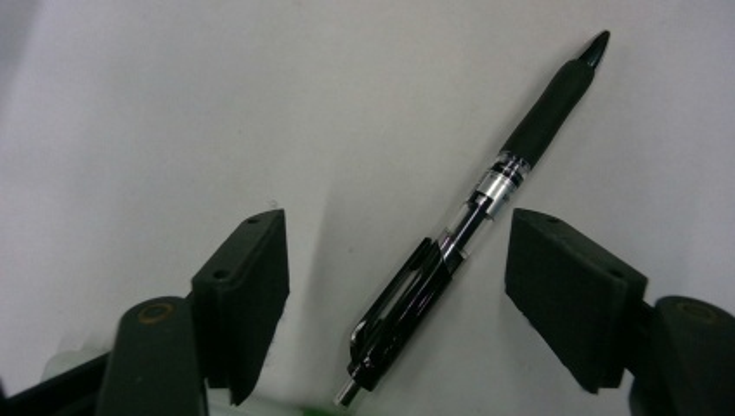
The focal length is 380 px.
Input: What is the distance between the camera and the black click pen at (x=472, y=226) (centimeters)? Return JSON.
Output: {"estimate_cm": 12}
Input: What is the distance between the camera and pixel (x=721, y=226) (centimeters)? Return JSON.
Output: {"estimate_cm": 12}
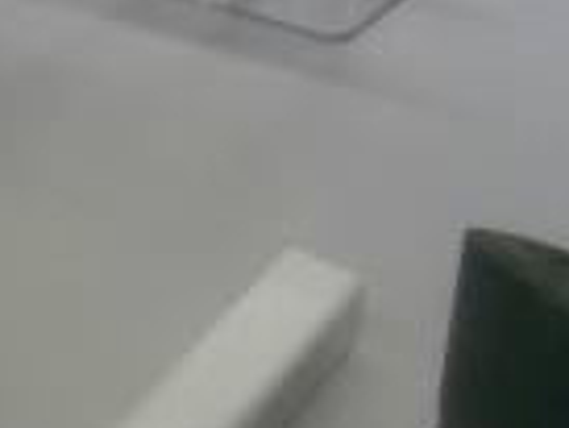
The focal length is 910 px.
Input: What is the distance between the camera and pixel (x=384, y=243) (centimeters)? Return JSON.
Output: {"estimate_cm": 24}
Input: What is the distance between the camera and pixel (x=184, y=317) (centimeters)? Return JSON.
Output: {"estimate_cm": 21}
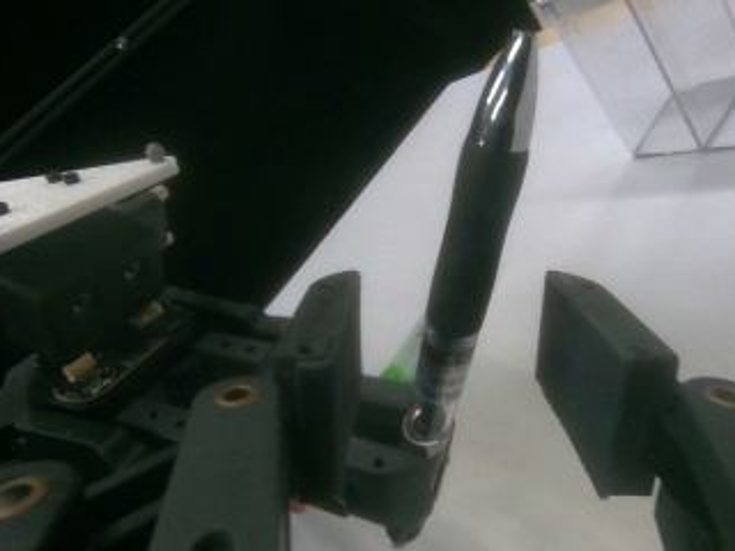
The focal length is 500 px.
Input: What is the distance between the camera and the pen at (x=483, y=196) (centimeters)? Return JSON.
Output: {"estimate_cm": 9}
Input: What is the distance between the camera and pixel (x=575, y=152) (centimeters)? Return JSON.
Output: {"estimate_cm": 32}
